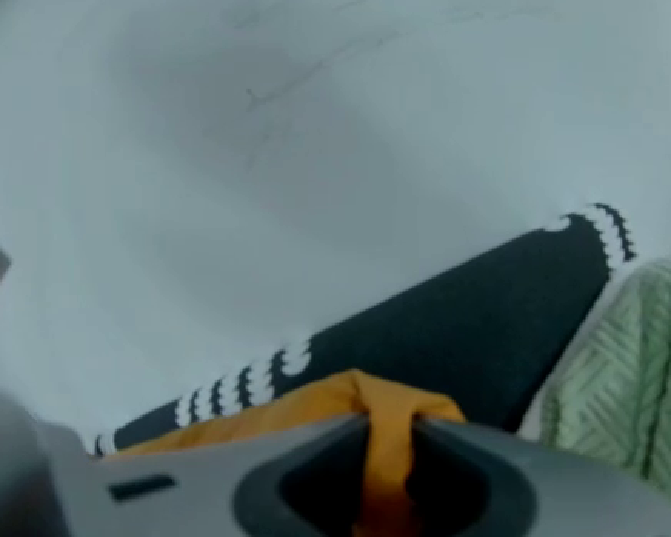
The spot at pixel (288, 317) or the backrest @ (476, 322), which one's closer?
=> backrest @ (476, 322)
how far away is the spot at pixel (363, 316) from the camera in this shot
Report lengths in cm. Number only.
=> 29.7
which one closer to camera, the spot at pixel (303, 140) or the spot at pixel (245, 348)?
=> spot at pixel (303, 140)
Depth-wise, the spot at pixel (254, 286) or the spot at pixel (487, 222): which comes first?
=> spot at pixel (487, 222)
